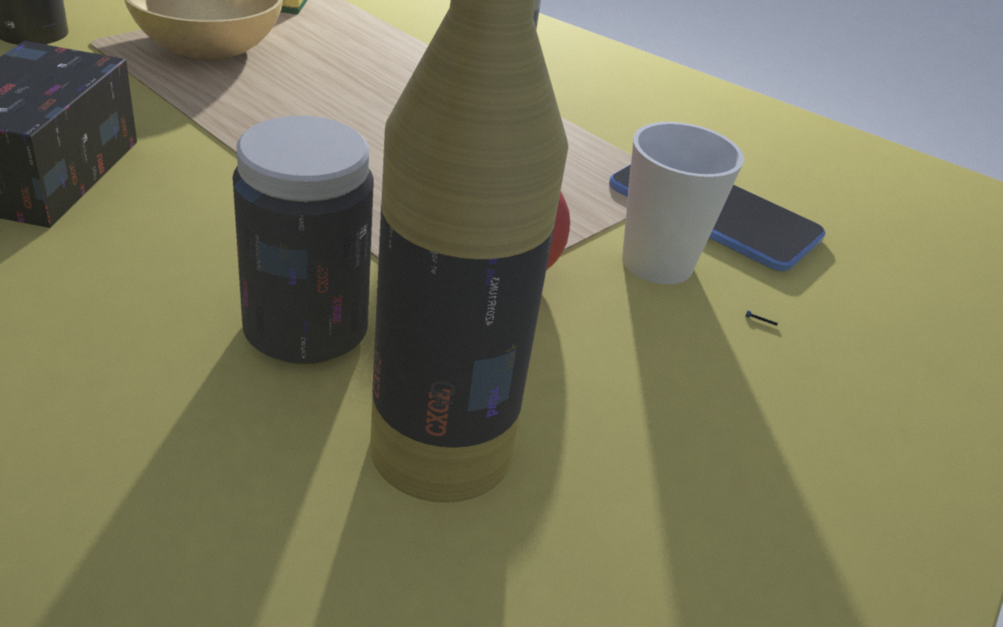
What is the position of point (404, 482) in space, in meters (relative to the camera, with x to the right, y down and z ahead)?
(-0.048, 0.084, 0.468)

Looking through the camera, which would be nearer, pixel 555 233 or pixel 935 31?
pixel 555 233

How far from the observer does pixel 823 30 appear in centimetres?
299.3

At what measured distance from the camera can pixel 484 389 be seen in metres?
0.427

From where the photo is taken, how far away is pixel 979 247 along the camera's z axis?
73.6 centimetres

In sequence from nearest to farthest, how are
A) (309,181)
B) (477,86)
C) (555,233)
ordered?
(477,86) < (309,181) < (555,233)

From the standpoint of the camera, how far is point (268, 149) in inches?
18.79

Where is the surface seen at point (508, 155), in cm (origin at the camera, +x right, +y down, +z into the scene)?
(0.3, -6.0, 35.6)

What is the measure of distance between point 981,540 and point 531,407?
24.8 centimetres

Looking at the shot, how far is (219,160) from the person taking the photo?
70.3 cm

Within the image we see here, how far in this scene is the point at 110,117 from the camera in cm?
66.0

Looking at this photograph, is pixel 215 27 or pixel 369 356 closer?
pixel 369 356

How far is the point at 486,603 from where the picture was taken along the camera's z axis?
428mm

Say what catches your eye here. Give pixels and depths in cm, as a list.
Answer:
- box (59,128): 59.8 cm
- bowl (205,33): 77.8 cm

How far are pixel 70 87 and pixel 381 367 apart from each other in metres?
0.343

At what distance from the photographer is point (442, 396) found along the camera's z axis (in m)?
0.426

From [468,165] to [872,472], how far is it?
0.313 meters

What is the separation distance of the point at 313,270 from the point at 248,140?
7.4 centimetres
